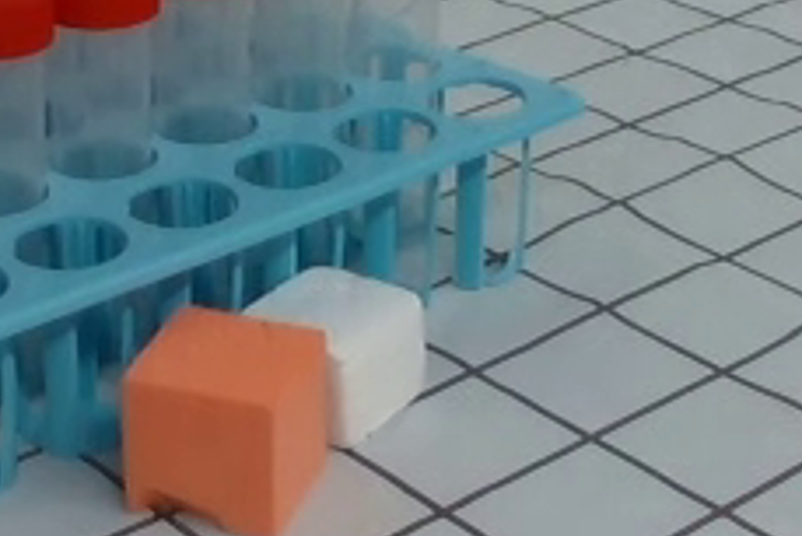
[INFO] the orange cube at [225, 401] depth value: 46.8 cm.
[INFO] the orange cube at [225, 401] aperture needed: 4.9 cm.
